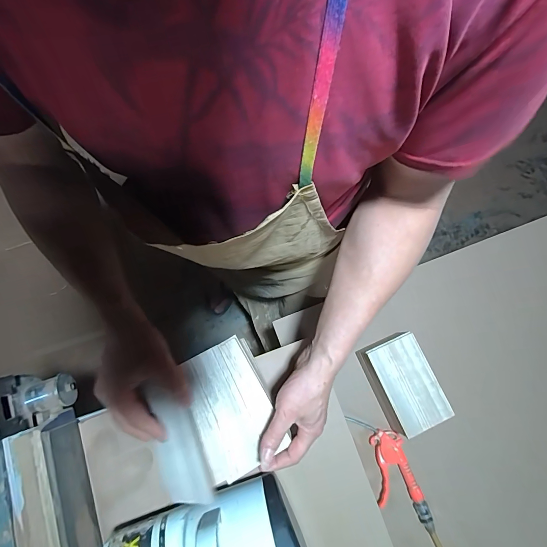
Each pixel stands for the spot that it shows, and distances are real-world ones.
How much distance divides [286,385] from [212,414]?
4.57 inches

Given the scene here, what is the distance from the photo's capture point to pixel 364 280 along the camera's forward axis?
36.2 centimetres

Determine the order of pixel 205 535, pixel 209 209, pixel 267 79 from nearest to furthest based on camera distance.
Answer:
pixel 267 79
pixel 209 209
pixel 205 535

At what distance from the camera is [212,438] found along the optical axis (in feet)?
1.370

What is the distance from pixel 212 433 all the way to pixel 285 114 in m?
0.396

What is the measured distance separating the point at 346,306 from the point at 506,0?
28.5 cm

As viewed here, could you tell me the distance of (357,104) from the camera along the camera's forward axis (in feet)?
0.580

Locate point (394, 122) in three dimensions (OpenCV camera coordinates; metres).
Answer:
(0.075, -0.093, 0.194)

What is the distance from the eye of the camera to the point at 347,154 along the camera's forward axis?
0.712 ft

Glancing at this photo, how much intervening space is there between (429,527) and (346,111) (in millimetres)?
745

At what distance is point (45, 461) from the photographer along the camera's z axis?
1.340 ft

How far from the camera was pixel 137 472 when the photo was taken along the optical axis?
48.5 cm

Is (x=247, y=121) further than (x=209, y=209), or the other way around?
(x=209, y=209)

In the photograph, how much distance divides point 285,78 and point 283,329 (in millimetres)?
545

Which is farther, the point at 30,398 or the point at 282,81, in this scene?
the point at 30,398

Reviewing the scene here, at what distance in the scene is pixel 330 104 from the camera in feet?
0.575

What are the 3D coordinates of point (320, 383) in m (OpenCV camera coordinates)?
(0.057, 0.133, 0.380)

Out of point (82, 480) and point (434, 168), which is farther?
point (82, 480)

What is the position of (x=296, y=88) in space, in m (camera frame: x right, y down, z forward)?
(0.012, -0.097, 0.165)

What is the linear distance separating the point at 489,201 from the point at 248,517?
178.1 cm

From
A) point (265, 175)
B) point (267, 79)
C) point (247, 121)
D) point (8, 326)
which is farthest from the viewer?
point (8, 326)

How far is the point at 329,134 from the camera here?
0.196 meters

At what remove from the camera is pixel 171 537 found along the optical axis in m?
0.394
